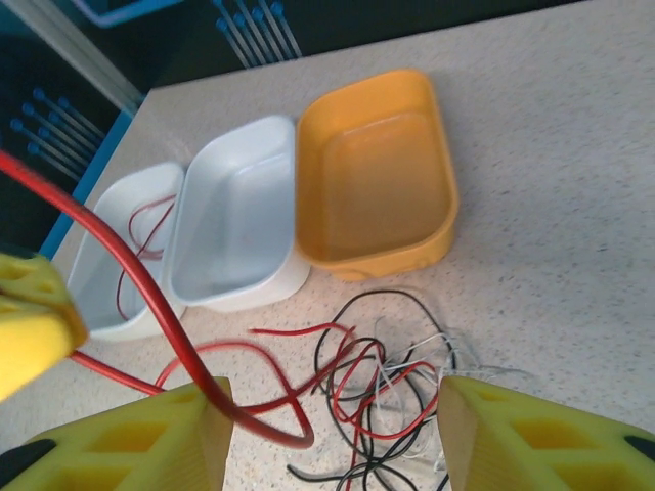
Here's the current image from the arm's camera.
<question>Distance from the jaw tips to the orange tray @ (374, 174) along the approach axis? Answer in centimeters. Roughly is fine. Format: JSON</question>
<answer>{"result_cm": 40}</answer>
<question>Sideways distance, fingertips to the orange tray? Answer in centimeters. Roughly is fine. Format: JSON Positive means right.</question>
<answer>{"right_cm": 5}</answer>
